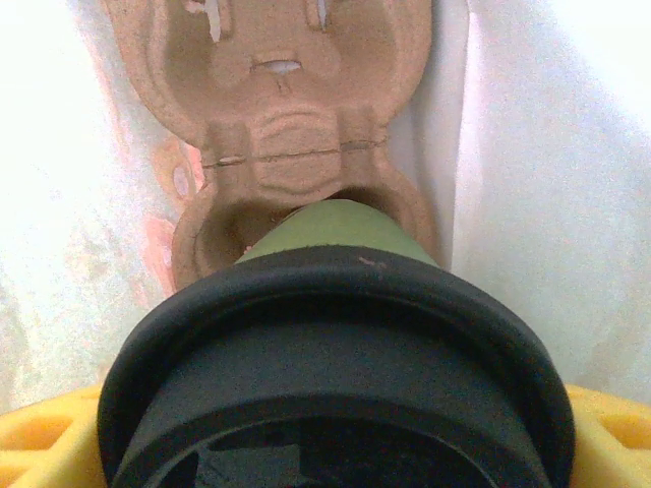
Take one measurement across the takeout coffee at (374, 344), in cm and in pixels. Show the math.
Actual size ≈ 7.1 cm
Edges: (124, 344), (541, 344)
Size in the image = 541 − 124 = 417 px
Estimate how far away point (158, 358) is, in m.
0.070
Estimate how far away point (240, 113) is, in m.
0.149
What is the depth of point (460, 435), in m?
0.054
